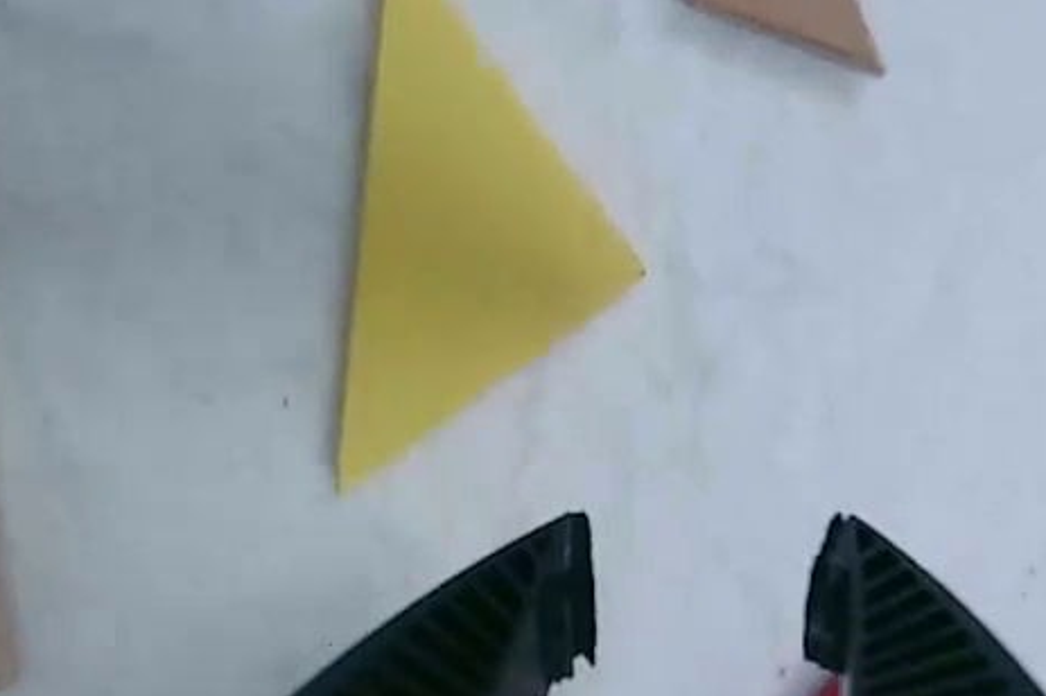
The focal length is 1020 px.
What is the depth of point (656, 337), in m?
0.175
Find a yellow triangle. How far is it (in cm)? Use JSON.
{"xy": [493, 256], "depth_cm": 16.5}
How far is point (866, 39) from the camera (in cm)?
15.8
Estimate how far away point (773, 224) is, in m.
0.170
